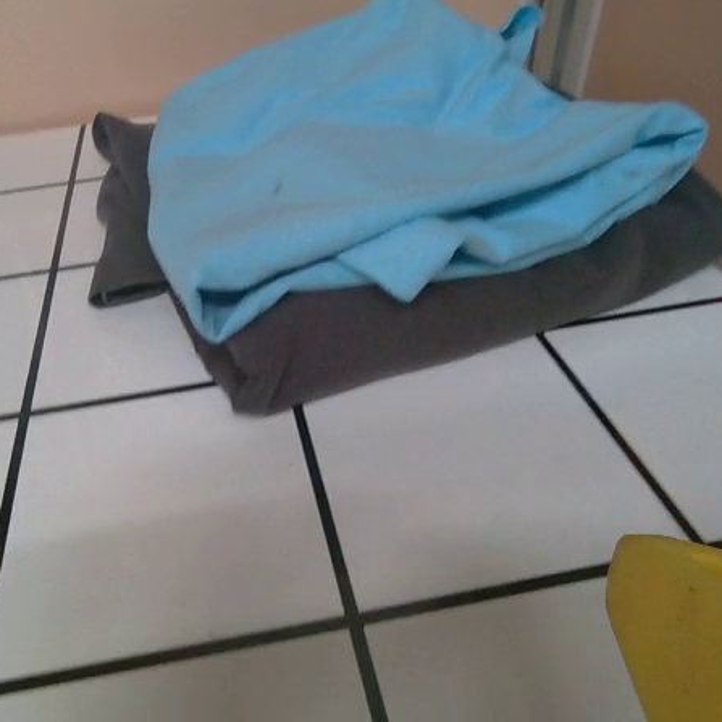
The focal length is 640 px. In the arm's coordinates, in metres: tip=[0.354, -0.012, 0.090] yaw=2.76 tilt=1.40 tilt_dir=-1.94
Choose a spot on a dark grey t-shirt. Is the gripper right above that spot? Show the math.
Dark grey t-shirt: at (454, 327)
Going straight down, the gripper lands: below the picture
Offset right in the picture ≈ 0.057 m
Offset up in the picture ≈ 0.129 m
Picture right, in the arm's axes = (cos(yaw), sin(yaw)) = (cos(2.76), sin(2.76)) = (-0.928, 0.372)
Picture up, in the arm's axes = (-sin(yaw), cos(yaw)) = (-0.372, -0.928)
Move = offset right * picture right + offset up * picture up = 0.057 * (-0.928, 0.372) + 0.129 * (-0.372, -0.928) = (-0.101, -0.099) m
New position = tip + move = (0.354, -0.012) + (-0.101, -0.099) = (0.253, -0.111) m
Length of the move = sqrt((-0.101)^2 + (-0.099)^2) = 0.141 m
Lined up (within 0.02 m)? 0.141 >= 0.02, so no
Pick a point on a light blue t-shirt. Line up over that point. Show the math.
Light blue t-shirt: at (406, 141)
Going straight down, the gripper lands: below the picture
Offset right in the picture ≈ 0.055 m
Offset up in the picture ≈ 0.225 m
Picture right, in the arm's axes = (cos(yaw), sin(yaw)) = (cos(2.76), sin(2.76)) = (-0.928, 0.372)
Picture up, in the arm's axes = (-sin(yaw), cos(yaw)) = (-0.372, -0.928)
Move = offset right * picture right + offset up * picture up = 0.055 * (-0.928, 0.372) + 0.225 * (-0.372, -0.928) = (-0.135, -0.188) m
New position = tip + move = (0.354, -0.012) + (-0.135, -0.188) = (0.219, -0.200) m
Length of the move = sqrt((-0.135)^2 + (-0.188)^2) = 0.231 m
Already lined up (within 0.02 m)? 0.231 >= 0.02, so no
